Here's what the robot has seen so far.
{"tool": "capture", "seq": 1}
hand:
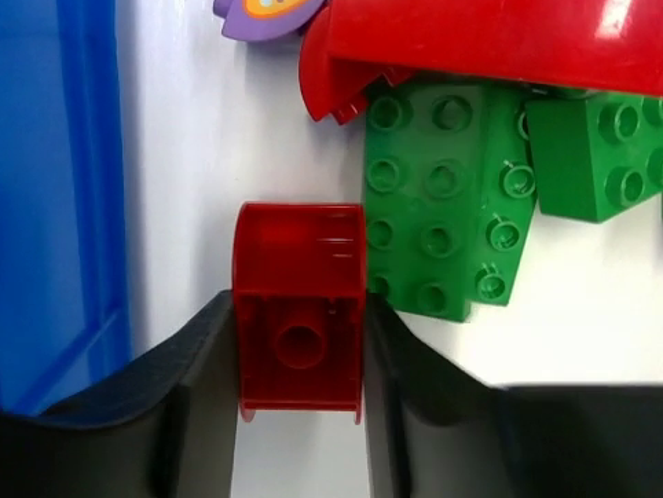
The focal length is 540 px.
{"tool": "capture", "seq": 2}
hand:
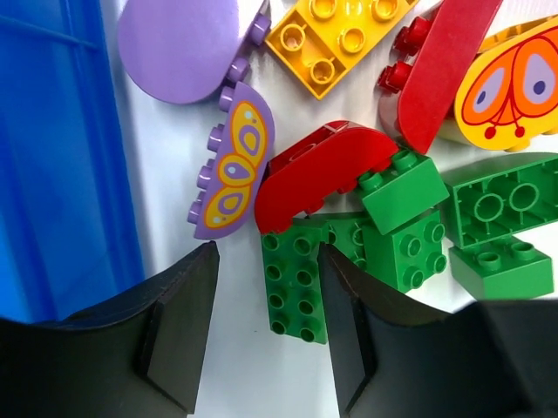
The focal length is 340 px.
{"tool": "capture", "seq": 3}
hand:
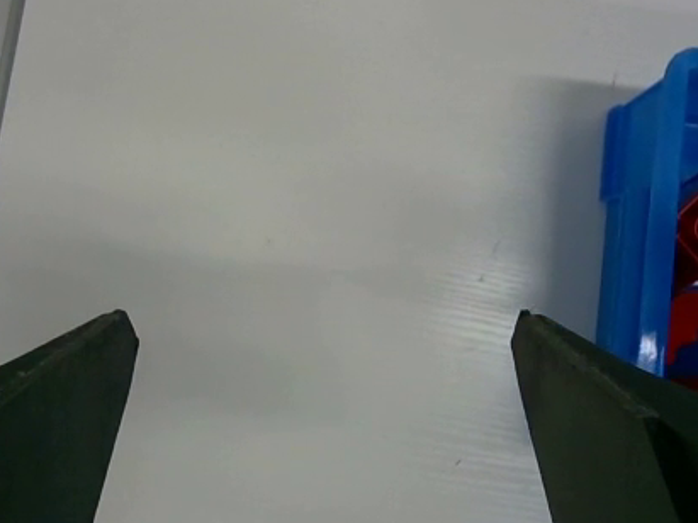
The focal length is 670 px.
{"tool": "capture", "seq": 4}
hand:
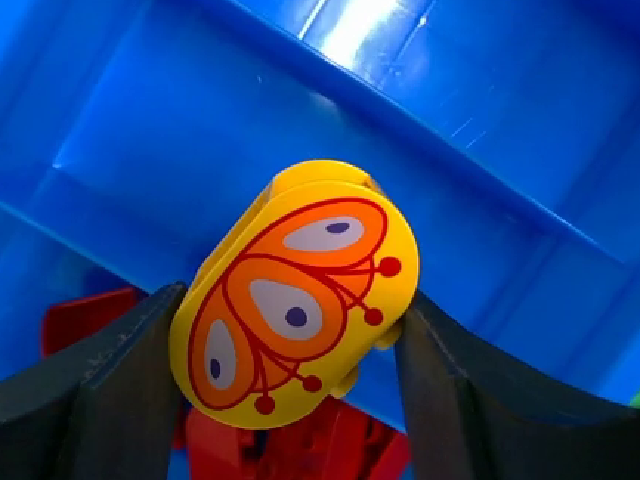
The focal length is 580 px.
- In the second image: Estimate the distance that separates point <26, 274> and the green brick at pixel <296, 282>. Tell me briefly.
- 10.2 centimeters or so.
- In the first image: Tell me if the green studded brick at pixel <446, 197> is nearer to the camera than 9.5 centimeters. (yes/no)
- No
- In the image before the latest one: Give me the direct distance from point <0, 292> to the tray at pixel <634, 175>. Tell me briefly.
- Roughly 33.4 centimeters in a straight line.
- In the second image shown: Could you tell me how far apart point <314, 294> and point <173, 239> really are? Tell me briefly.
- Looks like 7.4 centimeters.
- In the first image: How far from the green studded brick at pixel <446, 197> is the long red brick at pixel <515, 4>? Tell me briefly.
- About 6.2 centimeters apart.
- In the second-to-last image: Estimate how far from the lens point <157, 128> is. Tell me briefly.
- Estimated at 36.5 centimeters.
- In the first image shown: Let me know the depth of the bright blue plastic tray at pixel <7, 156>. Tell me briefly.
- Roughly 10.0 centimeters from the viewpoint.
